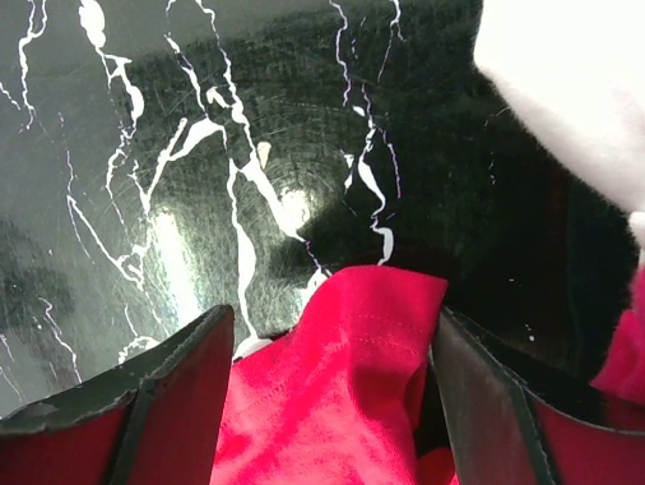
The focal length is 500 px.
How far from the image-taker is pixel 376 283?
14.3cm

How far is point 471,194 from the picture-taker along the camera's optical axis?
13.6 centimetres

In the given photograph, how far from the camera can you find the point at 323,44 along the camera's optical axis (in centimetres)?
13.5

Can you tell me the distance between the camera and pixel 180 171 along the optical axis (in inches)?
6.39

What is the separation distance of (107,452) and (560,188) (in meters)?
0.117

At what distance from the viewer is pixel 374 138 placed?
139mm

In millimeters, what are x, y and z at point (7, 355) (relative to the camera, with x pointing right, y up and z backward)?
(-139, -50, -222)

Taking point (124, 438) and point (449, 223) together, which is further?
point (449, 223)

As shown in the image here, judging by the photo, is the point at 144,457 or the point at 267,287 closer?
the point at 144,457

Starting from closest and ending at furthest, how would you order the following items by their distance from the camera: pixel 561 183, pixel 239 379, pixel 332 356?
pixel 561 183 < pixel 332 356 < pixel 239 379

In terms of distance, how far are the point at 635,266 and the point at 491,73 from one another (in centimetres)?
7.6

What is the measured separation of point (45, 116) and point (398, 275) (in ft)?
0.427

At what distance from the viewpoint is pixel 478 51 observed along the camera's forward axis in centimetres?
8.8

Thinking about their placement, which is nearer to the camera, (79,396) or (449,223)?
(79,396)

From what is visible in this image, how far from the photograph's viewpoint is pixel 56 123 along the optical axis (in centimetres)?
17.1

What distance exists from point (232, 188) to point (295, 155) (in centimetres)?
2.4

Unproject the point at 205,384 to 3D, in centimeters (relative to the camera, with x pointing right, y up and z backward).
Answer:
(-2.8, -3.4, -11.9)

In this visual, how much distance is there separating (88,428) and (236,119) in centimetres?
10.5

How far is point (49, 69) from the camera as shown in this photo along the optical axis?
0.165 meters

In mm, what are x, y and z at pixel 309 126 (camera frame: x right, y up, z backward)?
(-4, 33, -144)

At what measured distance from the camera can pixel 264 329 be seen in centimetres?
17.3

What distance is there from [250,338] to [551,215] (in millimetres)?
106

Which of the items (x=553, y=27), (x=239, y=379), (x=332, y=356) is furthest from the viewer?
(x=239, y=379)
